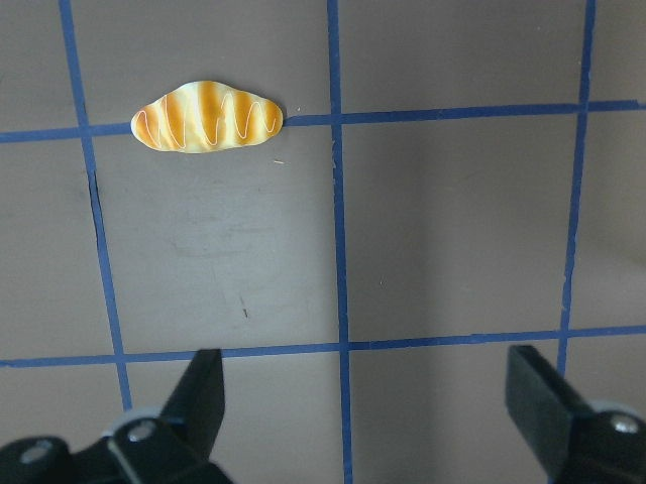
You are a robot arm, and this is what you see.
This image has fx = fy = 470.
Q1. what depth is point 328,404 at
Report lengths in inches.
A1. 20.0 in from the camera.

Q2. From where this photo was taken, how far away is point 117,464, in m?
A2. Depth: 0.089 m.

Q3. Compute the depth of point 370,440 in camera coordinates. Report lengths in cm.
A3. Approximately 51.9 cm.

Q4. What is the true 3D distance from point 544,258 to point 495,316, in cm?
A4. approx 7.8 cm

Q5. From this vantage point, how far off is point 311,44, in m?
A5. Somewhere near 0.433 m.

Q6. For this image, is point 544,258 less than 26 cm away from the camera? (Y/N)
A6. N

